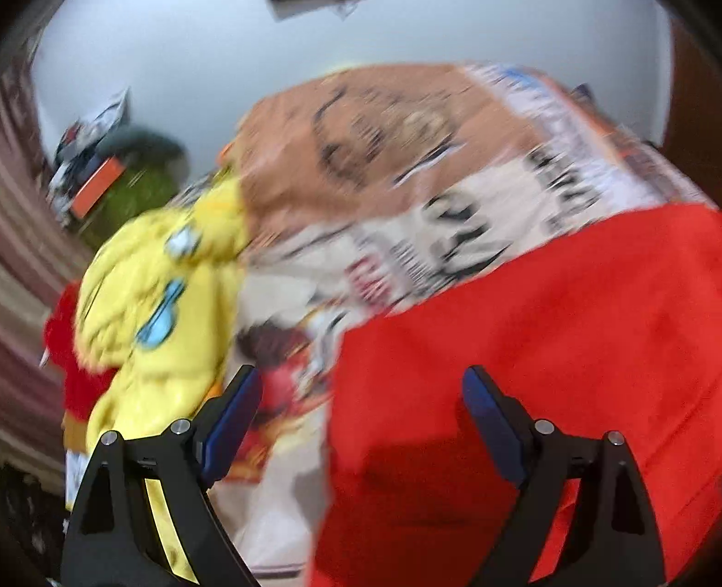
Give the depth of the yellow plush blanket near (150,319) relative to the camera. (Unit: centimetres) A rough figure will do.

~20 centimetres

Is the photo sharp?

No, it is blurry, especially in the background.

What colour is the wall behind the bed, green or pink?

Neither; grayish-blue

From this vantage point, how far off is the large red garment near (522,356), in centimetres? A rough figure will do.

~15 centimetres

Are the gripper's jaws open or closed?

Open, with nothing between them

